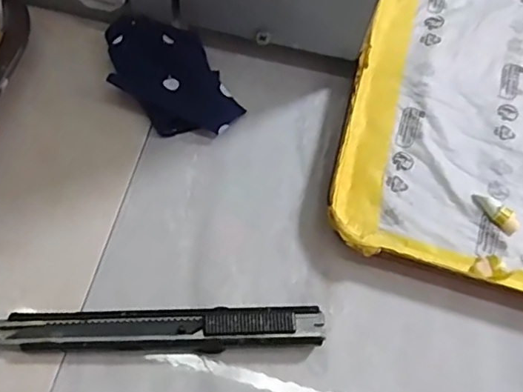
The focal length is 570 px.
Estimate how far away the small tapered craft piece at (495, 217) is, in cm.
24.6
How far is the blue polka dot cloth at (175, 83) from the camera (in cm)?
27.3
